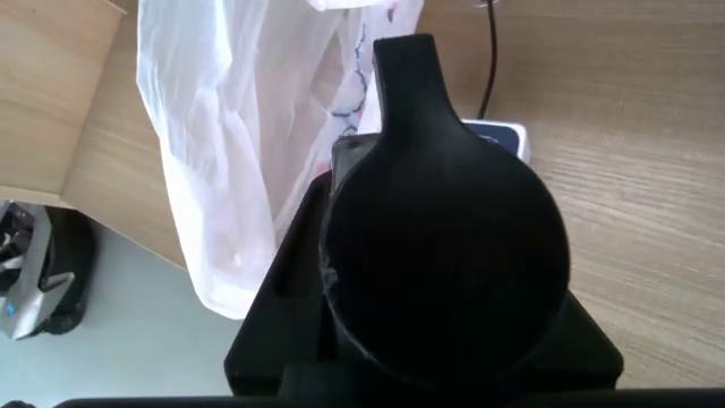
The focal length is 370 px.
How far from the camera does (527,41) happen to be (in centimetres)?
33.9

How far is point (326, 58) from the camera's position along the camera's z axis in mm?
389

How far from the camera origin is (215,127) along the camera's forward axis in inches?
11.78

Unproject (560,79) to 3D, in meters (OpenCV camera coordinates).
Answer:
(0.174, -0.107, 0.320)

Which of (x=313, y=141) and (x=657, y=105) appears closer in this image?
(x=657, y=105)

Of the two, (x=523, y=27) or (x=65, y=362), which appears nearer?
(x=523, y=27)

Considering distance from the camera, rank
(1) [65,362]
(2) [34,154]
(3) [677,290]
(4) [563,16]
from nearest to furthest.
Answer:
(3) [677,290], (4) [563,16], (2) [34,154], (1) [65,362]

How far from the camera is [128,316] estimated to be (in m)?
1.446

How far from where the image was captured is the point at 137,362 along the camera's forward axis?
1.381 metres

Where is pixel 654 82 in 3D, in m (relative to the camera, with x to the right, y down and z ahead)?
(0.233, -0.096, 0.290)

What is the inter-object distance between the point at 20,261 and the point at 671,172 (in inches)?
77.87

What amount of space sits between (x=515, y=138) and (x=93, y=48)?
0.654m

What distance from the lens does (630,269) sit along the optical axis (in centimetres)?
27.1

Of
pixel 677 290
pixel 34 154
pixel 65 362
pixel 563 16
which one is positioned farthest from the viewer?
pixel 65 362

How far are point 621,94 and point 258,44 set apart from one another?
313mm

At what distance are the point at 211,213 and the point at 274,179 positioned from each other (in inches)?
3.89

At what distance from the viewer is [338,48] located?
38.6 cm

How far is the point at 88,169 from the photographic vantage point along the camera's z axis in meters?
0.580

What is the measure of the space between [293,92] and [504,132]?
0.215 metres

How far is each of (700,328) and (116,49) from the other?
2.650 ft

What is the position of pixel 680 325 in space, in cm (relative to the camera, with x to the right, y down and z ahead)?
(22.2, 8.6, 25.4)

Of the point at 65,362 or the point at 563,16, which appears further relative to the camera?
the point at 65,362

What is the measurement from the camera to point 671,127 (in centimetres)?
27.9
